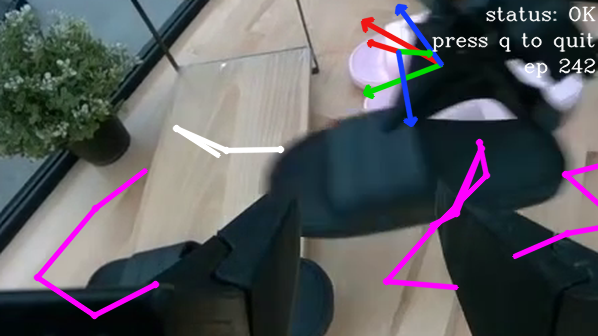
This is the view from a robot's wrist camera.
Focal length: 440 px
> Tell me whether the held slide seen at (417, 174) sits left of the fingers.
No.
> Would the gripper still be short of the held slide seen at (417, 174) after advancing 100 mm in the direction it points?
Yes.
